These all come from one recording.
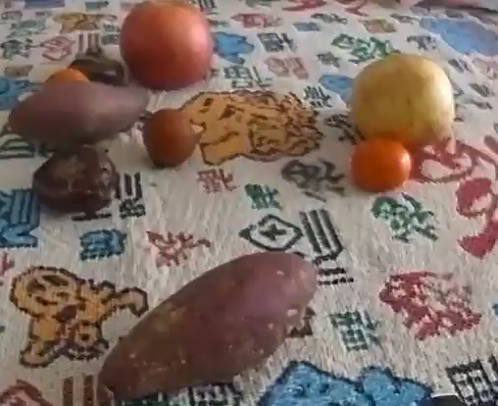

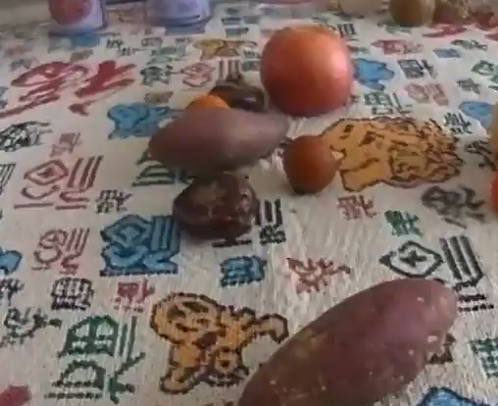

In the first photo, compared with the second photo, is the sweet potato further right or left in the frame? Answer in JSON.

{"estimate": "left"}

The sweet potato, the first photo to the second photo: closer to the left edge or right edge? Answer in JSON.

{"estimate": "right edge"}

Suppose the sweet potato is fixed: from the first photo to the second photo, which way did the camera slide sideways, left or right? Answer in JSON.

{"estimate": "left"}

